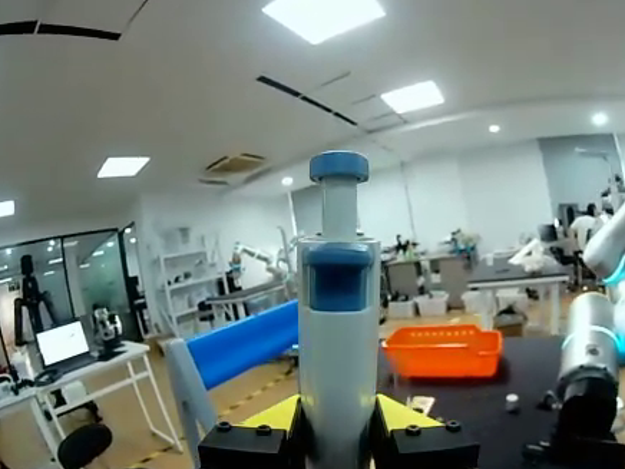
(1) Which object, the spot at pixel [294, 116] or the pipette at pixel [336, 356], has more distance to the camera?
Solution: spot at pixel [294, 116]
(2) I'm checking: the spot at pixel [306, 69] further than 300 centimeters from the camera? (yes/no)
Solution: no
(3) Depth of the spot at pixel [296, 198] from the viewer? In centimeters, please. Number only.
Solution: 672
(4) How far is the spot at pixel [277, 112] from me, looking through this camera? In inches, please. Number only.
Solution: 122
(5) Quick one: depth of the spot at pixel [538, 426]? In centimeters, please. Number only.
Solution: 33
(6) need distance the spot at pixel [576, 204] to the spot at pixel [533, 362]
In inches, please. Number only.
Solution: 207
